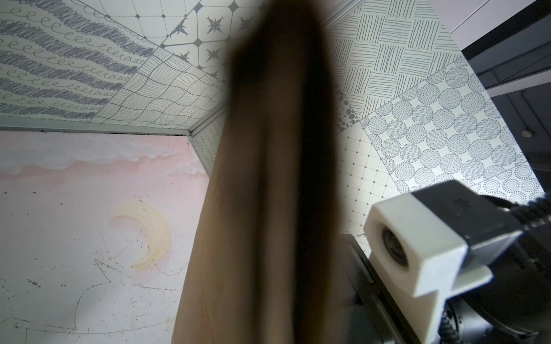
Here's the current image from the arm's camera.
<question>which is nearer, the surface at (43,282) or the surface at (97,201)</question>
<answer>the surface at (43,282)</answer>
<question>Find the depth of the surface at (434,22).</question>
<answer>23.8 in</answer>
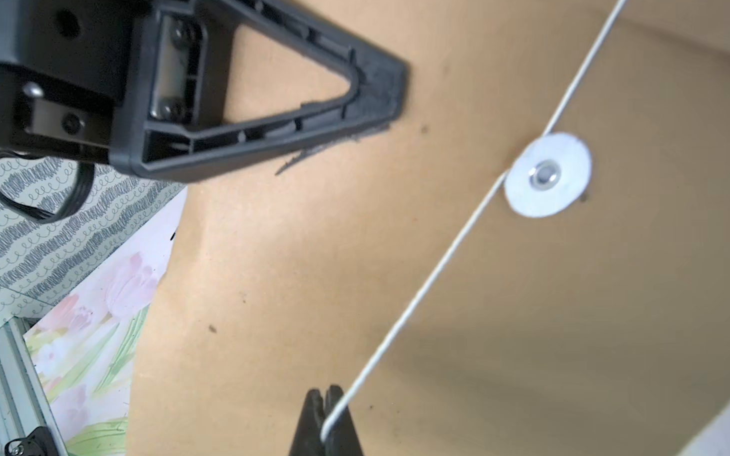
<question>Find the depth of the file bag located at (312,286).</question>
<answer>4.4 in</answer>
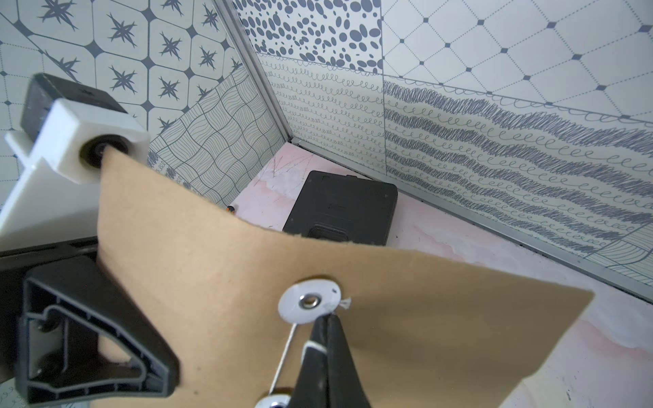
<question>Find the depth of the black box located at (343,208).</question>
<answer>20.6 in</answer>
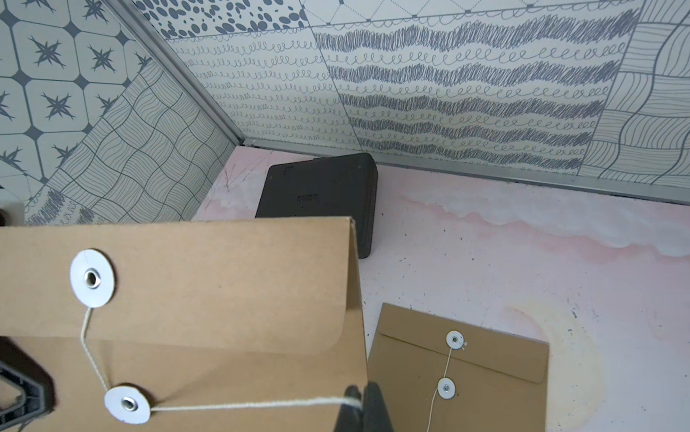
<question>Find the depth of the surface at (458,214).</question>
<answer>21.7 in</answer>
